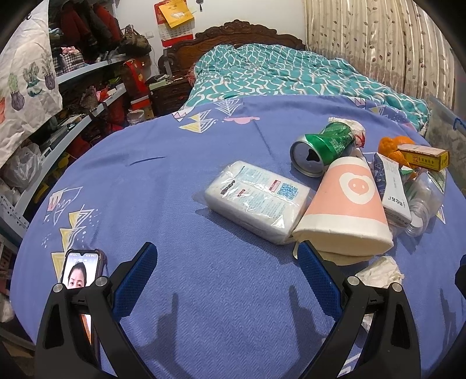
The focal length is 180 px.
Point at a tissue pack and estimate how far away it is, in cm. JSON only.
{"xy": [256, 201], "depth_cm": 16.4}
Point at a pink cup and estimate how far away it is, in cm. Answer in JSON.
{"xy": [346, 204], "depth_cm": 12.3}
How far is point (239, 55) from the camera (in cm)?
140.2
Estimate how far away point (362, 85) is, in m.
0.687
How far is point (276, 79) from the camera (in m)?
0.795
